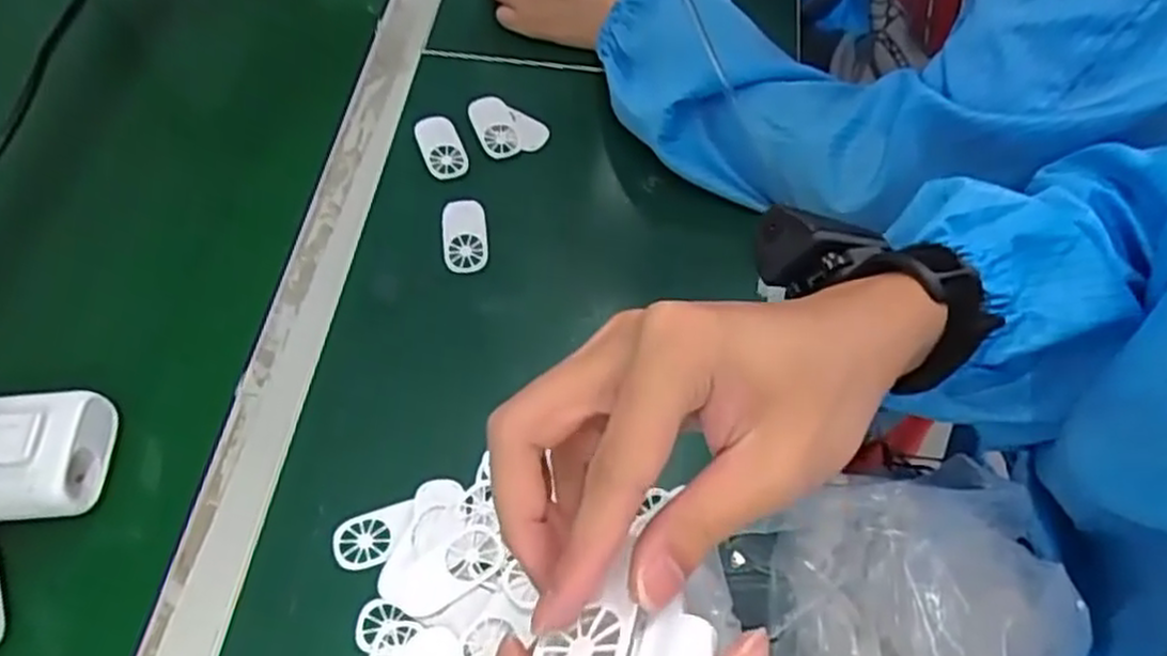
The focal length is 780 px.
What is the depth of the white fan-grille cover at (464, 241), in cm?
53.5
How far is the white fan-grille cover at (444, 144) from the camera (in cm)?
57.1
